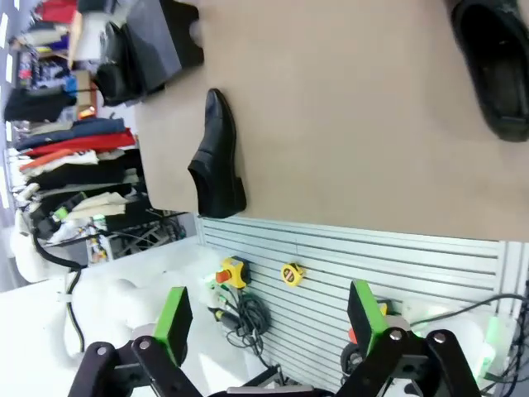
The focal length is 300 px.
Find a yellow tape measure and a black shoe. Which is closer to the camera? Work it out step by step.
Yellow tape measure: pixel (293, 273), depth ≈ 75.4 cm
Black shoe: pixel (221, 194), depth ≈ 59.0 cm
Depths: 59.0 < 75.4
Closer to the camera: black shoe
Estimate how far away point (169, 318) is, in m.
0.114
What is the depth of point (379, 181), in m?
0.400
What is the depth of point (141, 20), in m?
0.624
